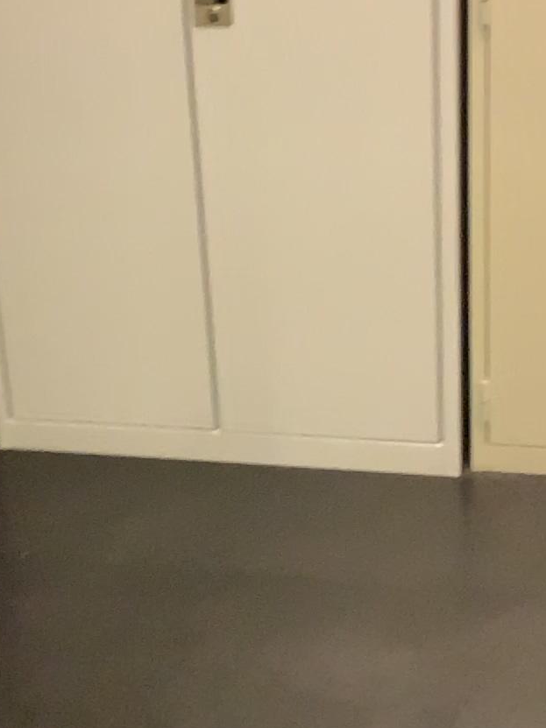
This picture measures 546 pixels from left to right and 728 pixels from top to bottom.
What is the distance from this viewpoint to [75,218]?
110 inches

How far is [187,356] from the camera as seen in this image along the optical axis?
287cm

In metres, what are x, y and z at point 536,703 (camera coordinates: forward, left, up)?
(2.21, -0.40, -0.52)

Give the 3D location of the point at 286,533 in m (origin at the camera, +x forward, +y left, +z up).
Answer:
(2.70, -0.03, -0.32)

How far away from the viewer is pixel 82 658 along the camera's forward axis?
7.76ft

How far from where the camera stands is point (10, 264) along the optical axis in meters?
2.83

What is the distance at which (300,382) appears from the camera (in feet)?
9.33

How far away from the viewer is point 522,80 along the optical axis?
99.2 inches

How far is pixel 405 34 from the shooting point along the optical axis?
2510 millimetres

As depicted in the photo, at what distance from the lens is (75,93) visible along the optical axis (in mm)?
2690

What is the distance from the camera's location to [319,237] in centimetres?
271
